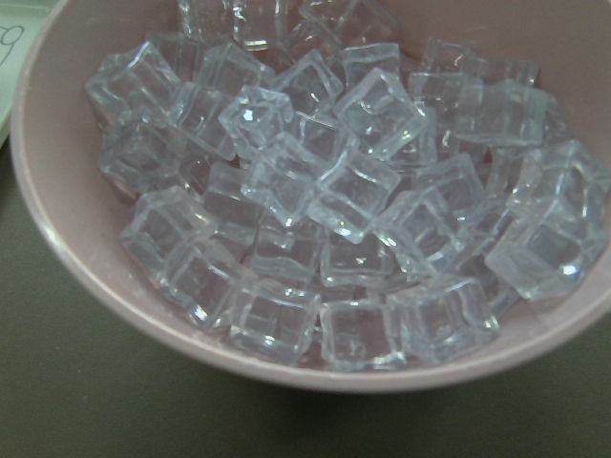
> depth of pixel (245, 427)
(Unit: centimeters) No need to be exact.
18
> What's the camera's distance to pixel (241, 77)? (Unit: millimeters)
188
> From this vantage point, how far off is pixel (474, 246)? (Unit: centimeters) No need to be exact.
16
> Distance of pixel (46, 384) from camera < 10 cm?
no
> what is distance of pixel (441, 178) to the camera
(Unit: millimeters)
171
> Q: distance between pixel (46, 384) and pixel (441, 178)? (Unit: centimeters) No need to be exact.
18
